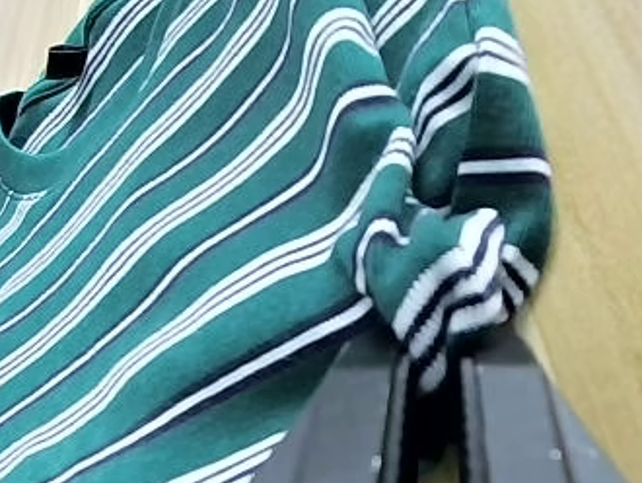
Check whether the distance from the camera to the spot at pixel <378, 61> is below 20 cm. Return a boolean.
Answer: True
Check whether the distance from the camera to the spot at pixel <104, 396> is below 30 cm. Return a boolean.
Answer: True
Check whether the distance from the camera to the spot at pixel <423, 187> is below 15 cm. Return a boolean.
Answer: True
